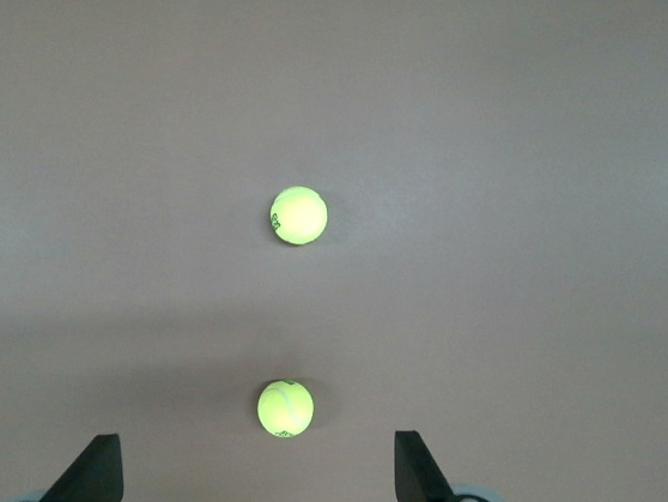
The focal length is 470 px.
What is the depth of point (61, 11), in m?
0.579
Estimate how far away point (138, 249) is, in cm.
58.8
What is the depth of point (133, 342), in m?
0.592
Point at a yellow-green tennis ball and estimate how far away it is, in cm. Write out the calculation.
Position in the image: (284, 407)
Edges: (257, 408), (313, 408)
Size in the image = 313 − 257 = 56 px
True size ≈ 6.5 cm
Depth = focal length × true size / size in the image = 470 × 6.5 / 56 = 54.6 cm
